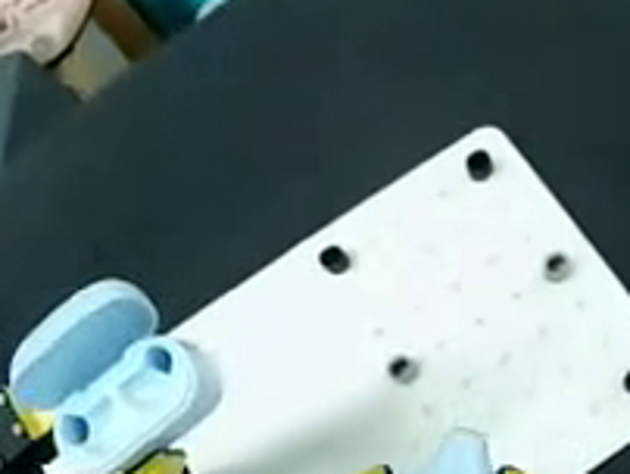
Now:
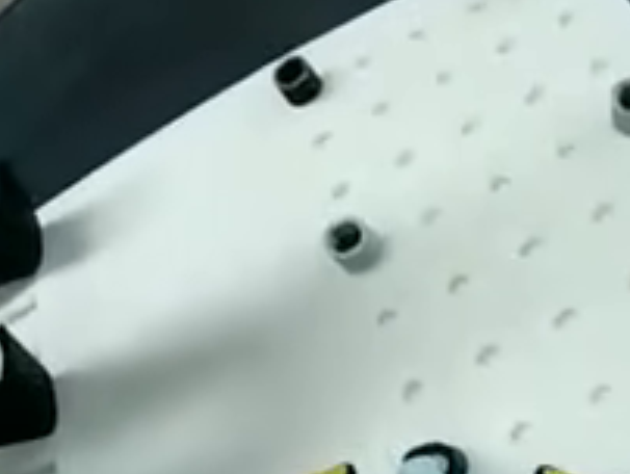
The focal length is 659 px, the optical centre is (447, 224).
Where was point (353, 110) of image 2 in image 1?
[376, 277]
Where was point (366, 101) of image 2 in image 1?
[383, 270]
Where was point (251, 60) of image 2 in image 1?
[281, 234]
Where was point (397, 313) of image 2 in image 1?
[434, 406]
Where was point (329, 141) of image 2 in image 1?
[364, 300]
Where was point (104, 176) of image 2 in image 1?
[189, 331]
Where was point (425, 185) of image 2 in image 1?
[435, 325]
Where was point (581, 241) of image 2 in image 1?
[533, 352]
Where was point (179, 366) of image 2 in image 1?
[296, 458]
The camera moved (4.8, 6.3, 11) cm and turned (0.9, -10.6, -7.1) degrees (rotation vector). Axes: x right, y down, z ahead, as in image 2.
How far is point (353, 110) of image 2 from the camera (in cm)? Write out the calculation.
Same point in image 1: (376, 277)
Lens distortion: small
Without the rotation = (376, 277) rotated by (-0.9, 10.6, 7.1) degrees = (491, 286)
Disparity in y = 286 − 110 = 176 px
Pixels from centre = 286 − 224 = 62 px
Depth = (focal length × move down − pixels from centre × move ahead) ÷ disparity = (659 × 6.3 − 62 × 11) ÷ 176 = (4151.7 − 682) ÷ 176 = 3469.7 ÷ 176 = 19.7 cm
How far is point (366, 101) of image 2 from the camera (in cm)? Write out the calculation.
Same point in image 1: (383, 270)
Lens distortion: small
Without the rotation = (383, 270) rotated by (-0.9, 10.6, 7.1) degrees = (499, 280)
Disparity in y = 280 − 101 = 179 px
Pixels from centre = 280 − 224 = 56 px
Depth = (focal length × move down − pixels from centre × move ahead) ÷ disparity = (659 × 6.3 − 56 × 11) ÷ 179 = (4151.7 − 616) ÷ 179 = 3535.7 ÷ 179 = 19.8 cm
